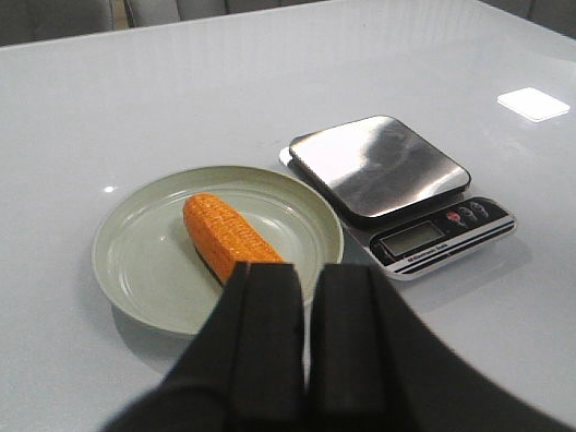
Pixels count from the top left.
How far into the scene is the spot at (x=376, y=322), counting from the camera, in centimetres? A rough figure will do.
9 centimetres

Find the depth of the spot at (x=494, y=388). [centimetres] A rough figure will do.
7 centimetres

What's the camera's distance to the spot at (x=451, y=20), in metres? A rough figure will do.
0.93 metres

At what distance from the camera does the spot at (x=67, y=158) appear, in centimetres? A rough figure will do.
57 centimetres

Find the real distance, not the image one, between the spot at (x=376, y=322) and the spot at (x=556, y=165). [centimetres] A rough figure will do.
57 centimetres

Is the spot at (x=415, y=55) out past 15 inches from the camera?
yes

